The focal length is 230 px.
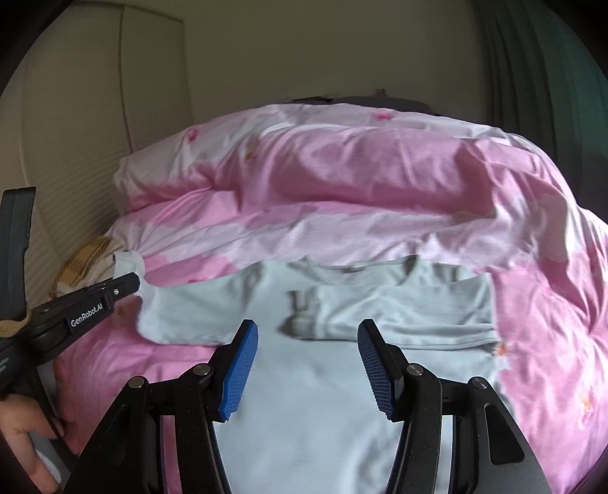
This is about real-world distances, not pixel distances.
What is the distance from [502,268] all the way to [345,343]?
0.290 metres

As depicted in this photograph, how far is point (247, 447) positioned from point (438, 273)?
0.329 metres

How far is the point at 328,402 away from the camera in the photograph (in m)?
0.196

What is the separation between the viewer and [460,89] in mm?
1406

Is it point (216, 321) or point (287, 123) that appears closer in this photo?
point (216, 321)

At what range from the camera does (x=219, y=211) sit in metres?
0.534

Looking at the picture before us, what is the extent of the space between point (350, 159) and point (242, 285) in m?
0.325

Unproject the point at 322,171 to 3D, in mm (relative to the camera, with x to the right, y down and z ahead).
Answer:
(32, -185, 458)

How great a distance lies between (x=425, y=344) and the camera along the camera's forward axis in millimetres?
239

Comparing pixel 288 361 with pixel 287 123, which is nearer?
pixel 288 361

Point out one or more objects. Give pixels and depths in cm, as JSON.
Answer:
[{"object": "pale blue long-sleeved shirt", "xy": [323, 399], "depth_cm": 19.8}]

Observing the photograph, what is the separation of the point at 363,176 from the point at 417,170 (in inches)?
4.22

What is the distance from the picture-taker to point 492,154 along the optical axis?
0.346 meters

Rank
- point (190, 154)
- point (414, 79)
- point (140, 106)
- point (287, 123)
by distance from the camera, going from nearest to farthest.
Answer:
point (287, 123)
point (190, 154)
point (140, 106)
point (414, 79)

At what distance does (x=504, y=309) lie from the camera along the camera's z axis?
237 millimetres

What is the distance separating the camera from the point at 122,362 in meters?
0.224

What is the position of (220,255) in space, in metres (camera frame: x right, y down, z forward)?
(-0.150, -0.011, 0.389)

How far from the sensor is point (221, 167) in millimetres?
574
